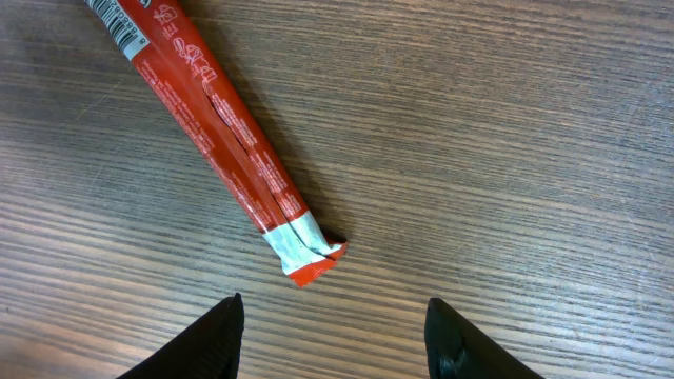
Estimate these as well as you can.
how far left or right do the fingers have to go to be in line with the red stick packet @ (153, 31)
Report lengths in mm. No need to be exact. -> That's 63 millimeters to the left.
How far ahead, along the approach direction, is the red stick packet from the gripper fingers? Report lengths in mm. No need to be exact. -> The red stick packet: 58 millimeters.
which way in the cam pic up or down so the jaws face the red stick packet -> Head up to aim at the red stick packet.
